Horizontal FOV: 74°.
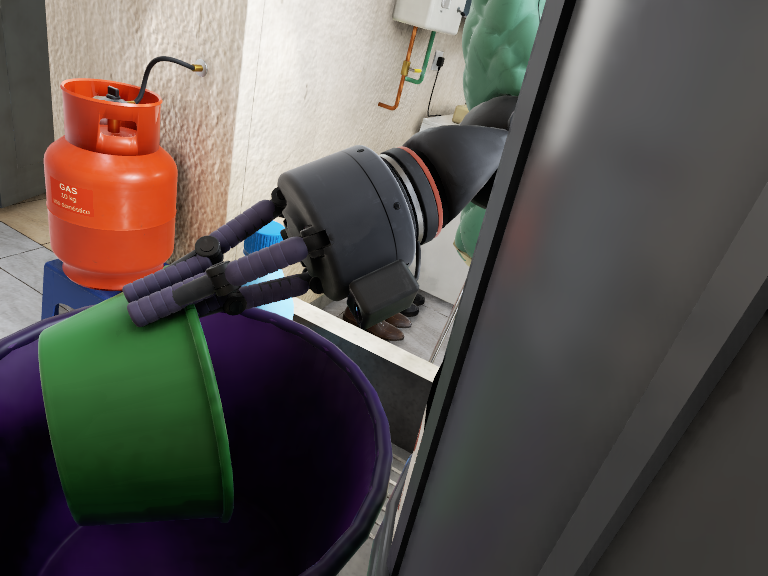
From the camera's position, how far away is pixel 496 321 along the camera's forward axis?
10.8 centimetres

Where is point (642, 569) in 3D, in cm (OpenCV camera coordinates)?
(3.6, 3.9, 7.1)

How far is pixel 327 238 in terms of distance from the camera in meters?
0.275

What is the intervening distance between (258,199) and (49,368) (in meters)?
1.379

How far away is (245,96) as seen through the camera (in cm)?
133.8

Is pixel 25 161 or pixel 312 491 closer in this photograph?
pixel 312 491

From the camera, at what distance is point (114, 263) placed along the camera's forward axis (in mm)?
1330

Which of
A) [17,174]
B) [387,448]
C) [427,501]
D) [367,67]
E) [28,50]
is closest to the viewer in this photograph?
[427,501]

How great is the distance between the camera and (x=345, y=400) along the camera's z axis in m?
0.408

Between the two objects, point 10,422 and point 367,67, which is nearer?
point 10,422

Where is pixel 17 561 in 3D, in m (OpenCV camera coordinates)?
(-0.270, 0.201, 0.374)

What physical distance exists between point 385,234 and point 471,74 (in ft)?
0.512

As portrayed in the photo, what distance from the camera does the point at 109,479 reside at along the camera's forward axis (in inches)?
9.89

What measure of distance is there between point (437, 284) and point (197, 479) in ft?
7.947

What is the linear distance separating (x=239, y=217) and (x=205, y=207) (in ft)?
4.260

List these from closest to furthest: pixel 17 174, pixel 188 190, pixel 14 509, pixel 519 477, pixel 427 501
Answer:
pixel 519 477 → pixel 427 501 → pixel 14 509 → pixel 188 190 → pixel 17 174

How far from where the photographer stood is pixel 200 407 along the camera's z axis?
256mm

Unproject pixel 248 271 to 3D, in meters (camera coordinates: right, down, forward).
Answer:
(-0.071, -0.009, 0.267)

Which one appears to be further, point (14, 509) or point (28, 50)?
point (28, 50)

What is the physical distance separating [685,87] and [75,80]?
5.030 feet

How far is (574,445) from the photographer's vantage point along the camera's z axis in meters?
0.081

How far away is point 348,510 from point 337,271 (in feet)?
0.613

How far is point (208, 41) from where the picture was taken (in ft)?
4.273
